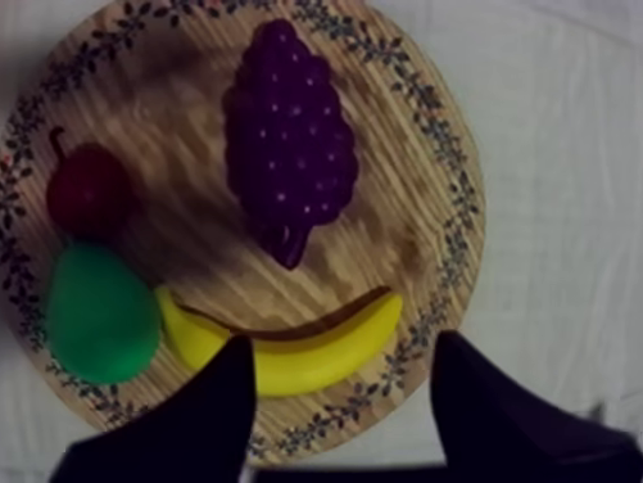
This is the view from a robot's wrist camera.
**Estimate the camera's range to the grapes near (x=286, y=135). In cm, please. Answer in a sentence.**
It's roughly 25.5 cm from the lens.

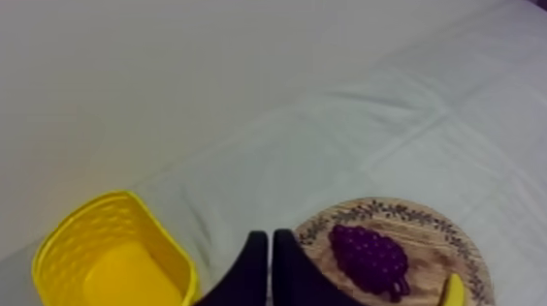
**Estimate the camera's range to the grapes near (x=370, y=260). In cm, please. Answer in a sentence.**
It's roughly 45.7 cm from the lens.

